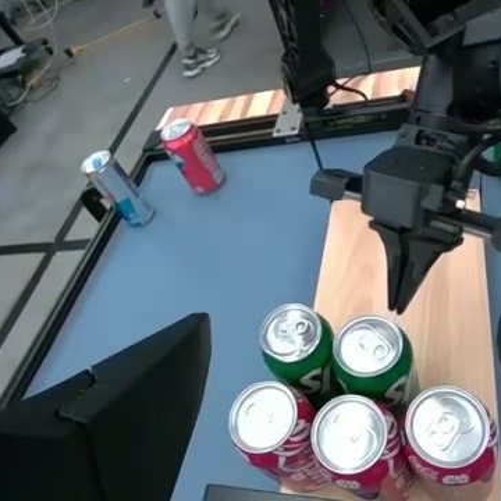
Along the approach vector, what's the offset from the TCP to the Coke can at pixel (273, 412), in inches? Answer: 7.0 inches.
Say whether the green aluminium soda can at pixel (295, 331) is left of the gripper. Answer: Yes.
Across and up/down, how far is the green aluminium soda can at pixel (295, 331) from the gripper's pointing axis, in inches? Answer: 1.0 inches left, 5.1 inches down.
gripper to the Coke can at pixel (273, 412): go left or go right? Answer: Left.
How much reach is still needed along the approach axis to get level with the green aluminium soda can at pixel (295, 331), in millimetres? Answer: 227 millimetres.
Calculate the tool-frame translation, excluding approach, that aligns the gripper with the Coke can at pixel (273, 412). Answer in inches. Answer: 1.6 inches left, 6.7 inches down.
